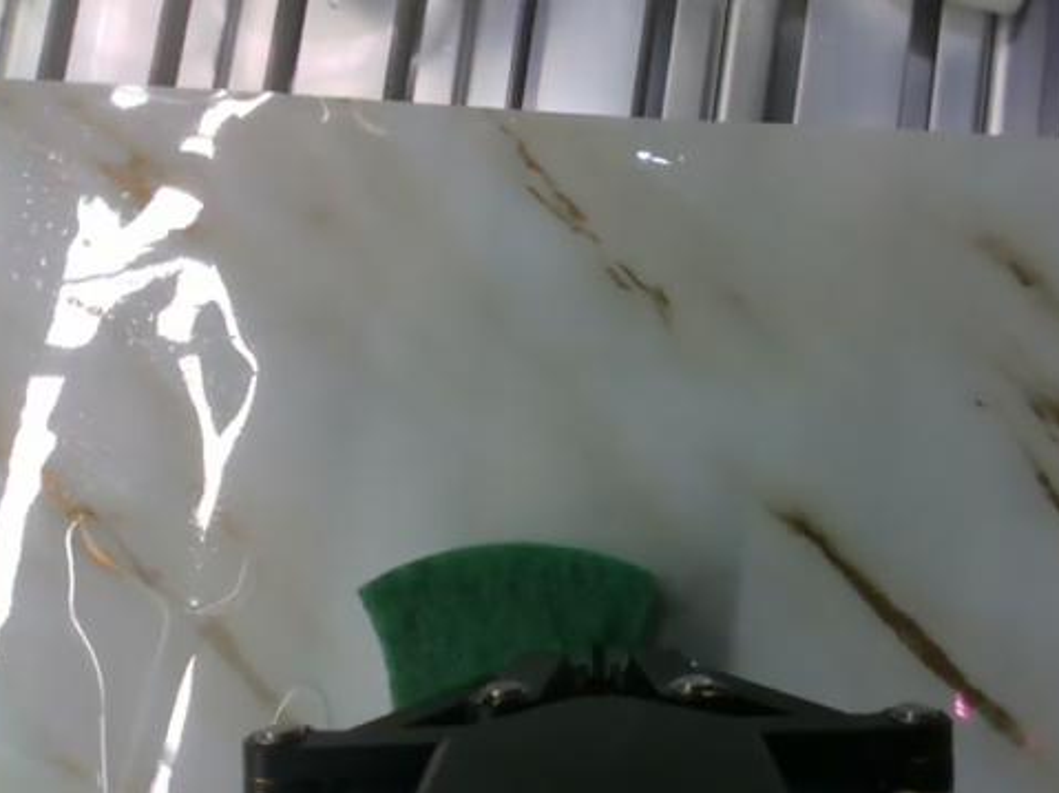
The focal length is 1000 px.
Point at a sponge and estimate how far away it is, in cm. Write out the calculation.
Position in the image: (480, 606)
Endpoints: (382, 640), (647, 572)
Size in the image = √((647 − 382)² + (640 − 572)²) = 274 px
Physical size ≈ 7.2 cm
Distance from the camera = focal length × physical size / size in the image = 1000 × 7.2 / 274 = 26.3 cm
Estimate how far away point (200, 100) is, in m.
0.324
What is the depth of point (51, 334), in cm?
32.1
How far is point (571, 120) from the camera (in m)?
0.309
